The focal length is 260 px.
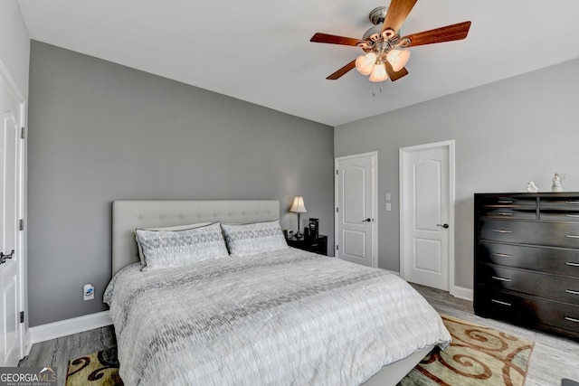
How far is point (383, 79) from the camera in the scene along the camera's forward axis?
2207 mm

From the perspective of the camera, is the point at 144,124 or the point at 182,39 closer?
the point at 182,39

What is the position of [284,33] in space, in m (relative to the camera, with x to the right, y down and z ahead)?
(-0.04, -1.34, 2.21)

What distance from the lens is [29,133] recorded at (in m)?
2.30

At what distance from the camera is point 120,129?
2744mm

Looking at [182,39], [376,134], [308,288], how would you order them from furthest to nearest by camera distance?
[376,134]
[182,39]
[308,288]

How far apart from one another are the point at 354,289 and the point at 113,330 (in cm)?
237

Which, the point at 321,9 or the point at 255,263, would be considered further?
the point at 255,263

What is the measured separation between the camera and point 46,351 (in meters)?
2.18

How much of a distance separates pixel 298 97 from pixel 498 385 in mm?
3421

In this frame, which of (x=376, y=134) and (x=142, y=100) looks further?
(x=376, y=134)

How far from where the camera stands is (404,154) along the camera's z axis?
13.0 feet

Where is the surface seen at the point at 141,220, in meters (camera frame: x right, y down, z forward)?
(-1.54, 0.28, 2.74)

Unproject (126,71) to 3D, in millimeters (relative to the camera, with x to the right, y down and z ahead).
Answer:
(-1729, -1283, 2789)

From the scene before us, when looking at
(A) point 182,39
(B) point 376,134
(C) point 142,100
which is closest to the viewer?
(A) point 182,39

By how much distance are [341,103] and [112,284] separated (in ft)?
11.4

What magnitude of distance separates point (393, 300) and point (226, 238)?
181cm

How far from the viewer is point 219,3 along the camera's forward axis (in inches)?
73.9

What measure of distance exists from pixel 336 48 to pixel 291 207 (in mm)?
2382

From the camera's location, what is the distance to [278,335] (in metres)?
1.34

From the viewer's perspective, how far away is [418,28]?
6.89 feet

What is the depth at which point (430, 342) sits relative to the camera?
189cm

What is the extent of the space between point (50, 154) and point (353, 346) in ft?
9.72
